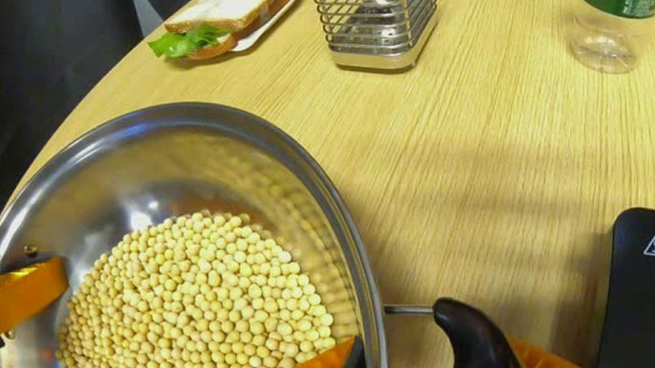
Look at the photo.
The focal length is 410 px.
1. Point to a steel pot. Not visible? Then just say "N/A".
(163, 170)
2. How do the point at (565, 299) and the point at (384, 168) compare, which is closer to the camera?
The point at (565, 299).
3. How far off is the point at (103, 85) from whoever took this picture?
Approximately 41.7 cm.
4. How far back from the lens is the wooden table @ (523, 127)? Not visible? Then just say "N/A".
Approximately 22.6 cm.
